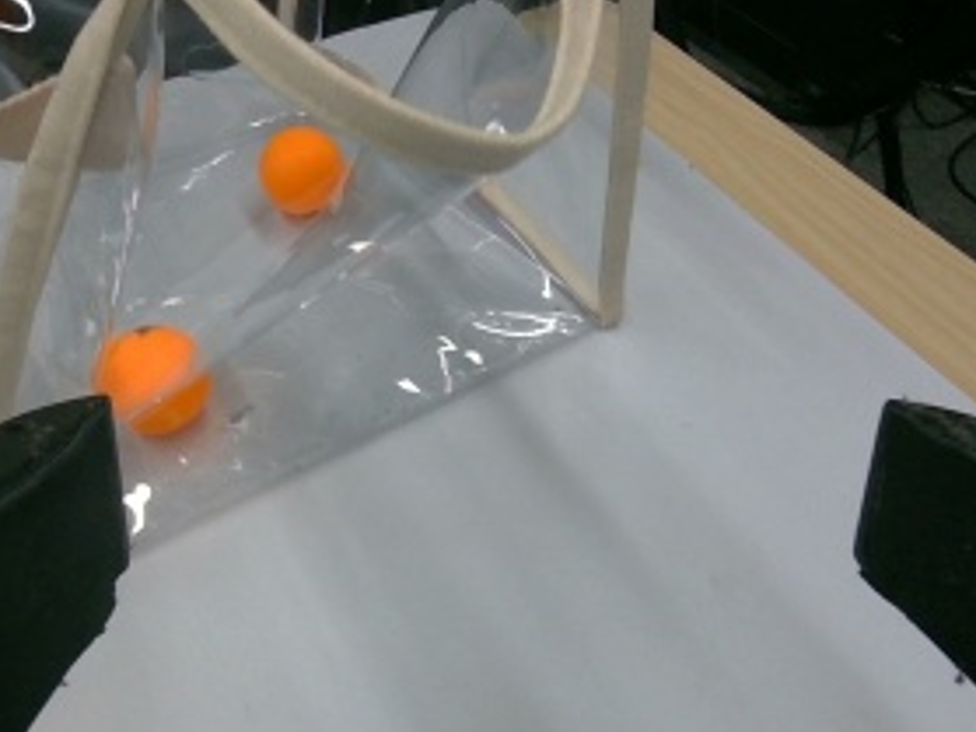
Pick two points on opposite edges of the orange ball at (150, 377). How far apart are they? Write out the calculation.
True size ≈ 4.1 cm
Edge pixels: (133, 329), (170, 431)
Apparent size = √((170 − 133)² + (431 − 329)²) = 109 px
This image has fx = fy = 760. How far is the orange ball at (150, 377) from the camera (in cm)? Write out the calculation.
Depth = focal length × true size ÷ apparent size = 760 × 4.1 ÷ 109 = 28.6 cm
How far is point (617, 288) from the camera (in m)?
0.315
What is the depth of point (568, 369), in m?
0.313
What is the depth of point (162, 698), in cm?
23.6
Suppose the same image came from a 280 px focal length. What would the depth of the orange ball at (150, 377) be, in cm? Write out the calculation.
Depth = focal length × true size ÷ apparent size = 280 × 4.1 ÷ 109 = 10.5 cm
